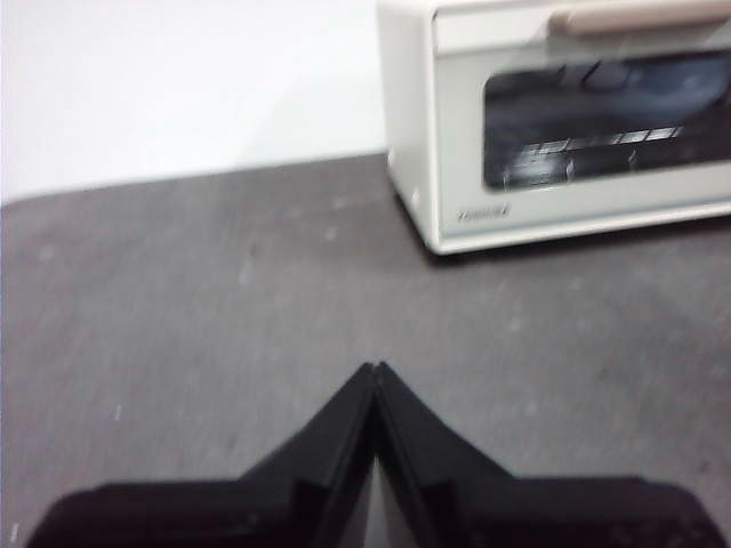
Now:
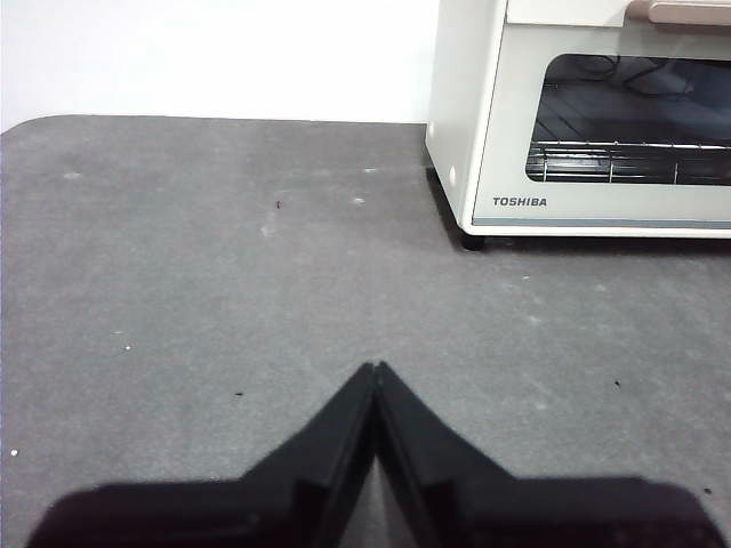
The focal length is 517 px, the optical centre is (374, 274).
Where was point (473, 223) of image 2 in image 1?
[442, 241]
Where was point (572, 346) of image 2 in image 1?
[555, 345]
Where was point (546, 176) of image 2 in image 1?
[506, 186]
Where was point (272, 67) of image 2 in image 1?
[232, 121]
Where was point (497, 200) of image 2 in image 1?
[461, 216]
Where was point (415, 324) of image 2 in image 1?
[399, 347]
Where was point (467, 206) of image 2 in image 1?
[434, 225]
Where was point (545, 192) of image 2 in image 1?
[507, 201]
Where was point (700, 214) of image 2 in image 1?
[659, 199]
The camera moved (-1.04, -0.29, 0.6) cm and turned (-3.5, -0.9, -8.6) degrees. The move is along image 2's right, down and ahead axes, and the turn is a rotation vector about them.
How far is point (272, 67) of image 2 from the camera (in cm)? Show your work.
Same point in image 1: (232, 121)
Lens distortion: small
Corrected for the turn = (232, 121) rotated by (3.5, 0.9, 8.6) degrees = (265, 67)
Disparity in x = 265 - 272 = -7 px, too small to triangulate
Depth by eye ≈ 66.3 cm
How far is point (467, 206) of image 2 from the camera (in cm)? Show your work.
Same point in image 1: (434, 225)
Lens distortion: small
Corrected for the turn = (434, 225) rotated by (3.5, 0.9, 8.6) degrees = (452, 203)
Disparity in x = 452 - 467 = -15 px
Pixels from centre = 452 - 374 = 78 px
Depth = (focal length * move right - pixels from centre * move ahead) / disparity = (517 * (-1.04) - 78 * 0.6) / (-15) = (-537.68 - 46.8) / (-15) = -584.48 / (-15) = 39.0 cm
